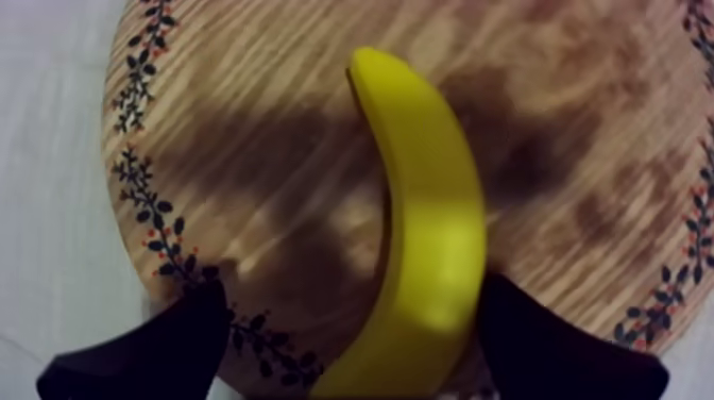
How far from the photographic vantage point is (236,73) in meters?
0.16

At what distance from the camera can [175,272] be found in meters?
0.15

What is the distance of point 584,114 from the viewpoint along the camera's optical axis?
152 mm

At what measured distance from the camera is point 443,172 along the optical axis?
0.449 ft

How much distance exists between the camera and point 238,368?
0.15 meters

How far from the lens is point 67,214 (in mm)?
167

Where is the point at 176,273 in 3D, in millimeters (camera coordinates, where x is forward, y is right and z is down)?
(155, -78, 30)

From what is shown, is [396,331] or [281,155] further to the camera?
[281,155]

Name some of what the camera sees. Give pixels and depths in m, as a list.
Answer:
- wooden board [245,139]: 0.159 m
- banana [425,225]: 0.135 m

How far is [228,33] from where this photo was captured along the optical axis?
0.16 metres

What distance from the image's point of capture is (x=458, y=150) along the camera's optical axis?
140mm

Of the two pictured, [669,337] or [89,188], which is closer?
[669,337]

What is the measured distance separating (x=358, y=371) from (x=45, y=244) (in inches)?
6.80

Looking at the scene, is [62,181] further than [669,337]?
Yes

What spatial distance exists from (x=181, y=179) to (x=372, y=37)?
97 millimetres

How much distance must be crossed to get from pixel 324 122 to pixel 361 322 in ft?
0.26

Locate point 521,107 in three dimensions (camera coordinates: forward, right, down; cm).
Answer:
(15.4, 6.1, -3.7)

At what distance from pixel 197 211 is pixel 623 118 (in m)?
0.18
